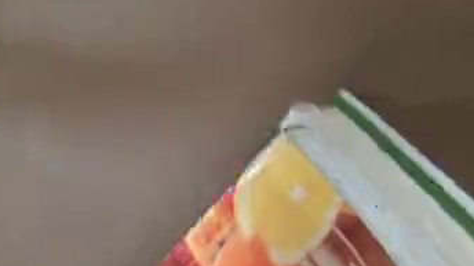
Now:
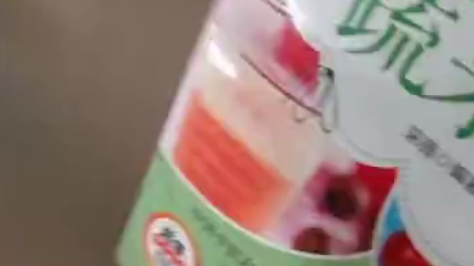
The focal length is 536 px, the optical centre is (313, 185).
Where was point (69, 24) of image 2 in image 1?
out of view
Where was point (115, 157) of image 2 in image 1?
out of view
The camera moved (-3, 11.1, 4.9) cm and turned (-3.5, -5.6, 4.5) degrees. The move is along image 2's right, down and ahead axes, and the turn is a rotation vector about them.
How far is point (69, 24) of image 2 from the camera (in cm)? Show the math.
Same point in image 1: out of view, so can't triangulate
Depth ≈ 29.4 cm
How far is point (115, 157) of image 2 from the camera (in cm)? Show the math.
Same point in image 1: out of view, so can't triangulate
Depth ≈ 29.4 cm
